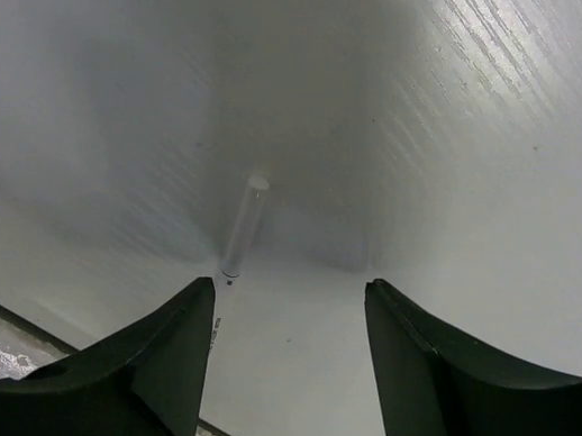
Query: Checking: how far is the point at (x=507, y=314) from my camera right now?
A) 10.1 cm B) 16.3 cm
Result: B) 16.3 cm
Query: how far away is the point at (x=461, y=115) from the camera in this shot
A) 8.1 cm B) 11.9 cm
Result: B) 11.9 cm
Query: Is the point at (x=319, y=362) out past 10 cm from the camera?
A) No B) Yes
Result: B) Yes
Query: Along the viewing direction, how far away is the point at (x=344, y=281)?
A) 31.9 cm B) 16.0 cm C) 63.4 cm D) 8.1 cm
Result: B) 16.0 cm
